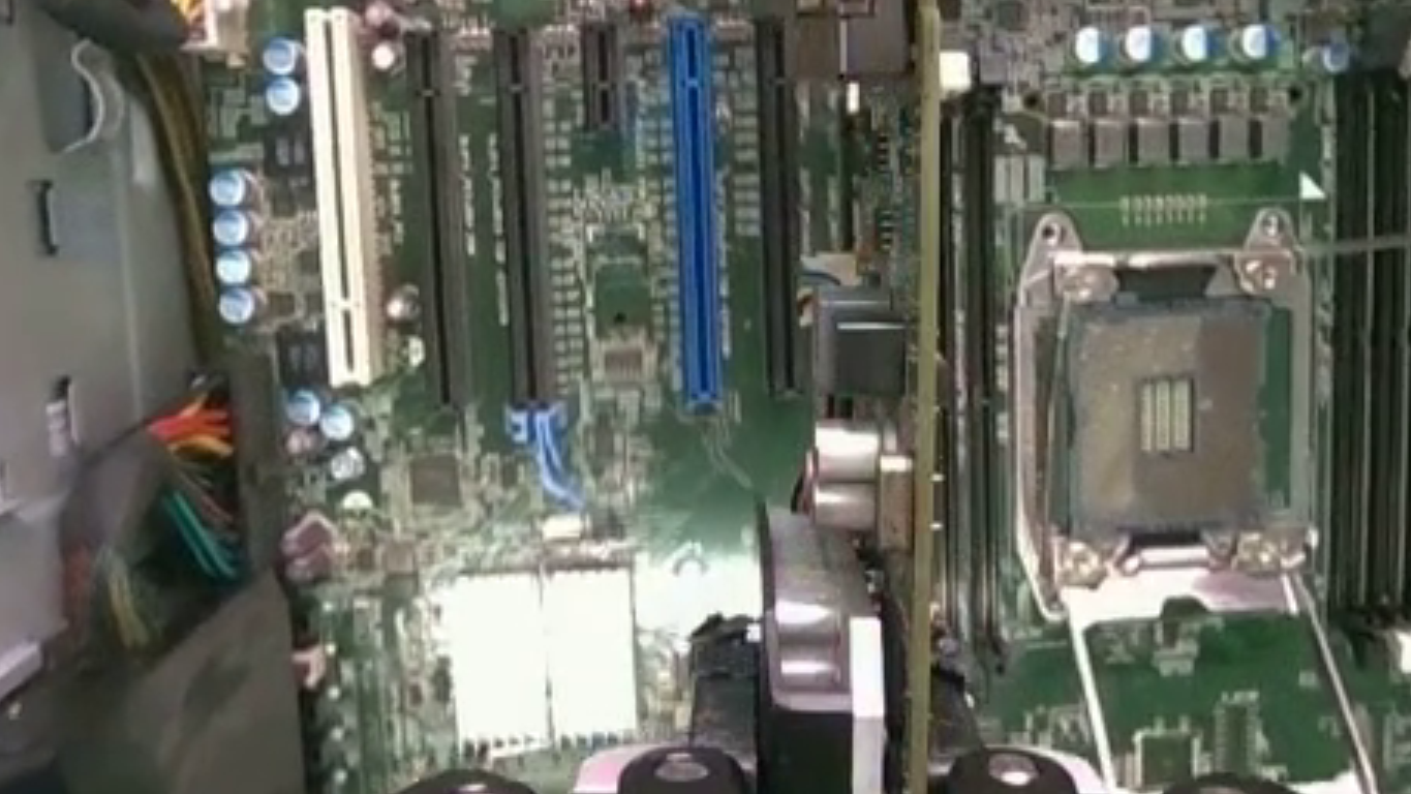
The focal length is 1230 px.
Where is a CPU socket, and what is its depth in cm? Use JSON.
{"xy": [1164, 410], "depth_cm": 30.7}
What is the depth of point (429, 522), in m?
0.299
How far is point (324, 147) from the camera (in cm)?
27.6
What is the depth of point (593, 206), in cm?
29.4
